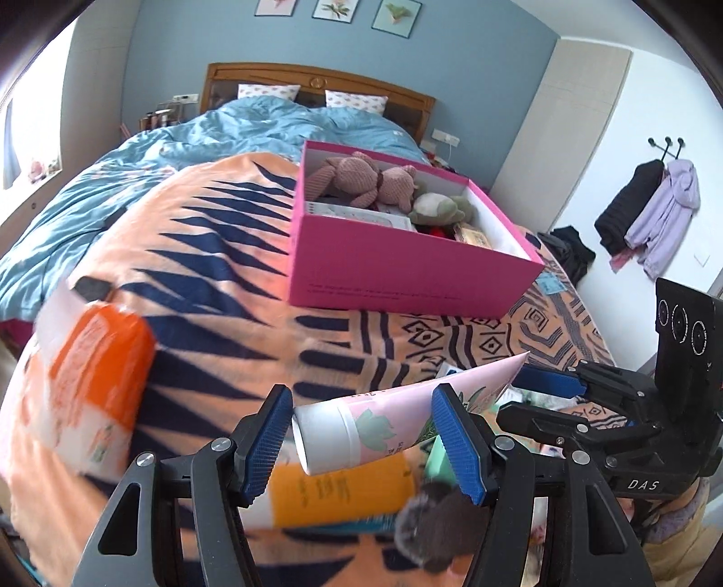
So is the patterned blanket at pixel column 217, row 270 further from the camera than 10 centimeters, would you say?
Yes
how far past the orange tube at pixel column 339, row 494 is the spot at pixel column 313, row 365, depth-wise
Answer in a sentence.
Relative to the orange tube at pixel column 339, row 494, the spot at pixel column 313, row 365 is further back by 8.8 centimeters.
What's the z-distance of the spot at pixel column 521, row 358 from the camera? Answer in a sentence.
From where the picture was taken, the spot at pixel column 521, row 358 is about 15.2 centimeters away.
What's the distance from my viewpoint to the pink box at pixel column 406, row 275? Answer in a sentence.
From the viewpoint of this photo, the pink box at pixel column 406, row 275 is 27.0 centimeters away.
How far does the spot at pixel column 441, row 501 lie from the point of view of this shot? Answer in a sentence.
The estimated depth of the spot at pixel column 441, row 501 from the camera is 14.7 centimeters.
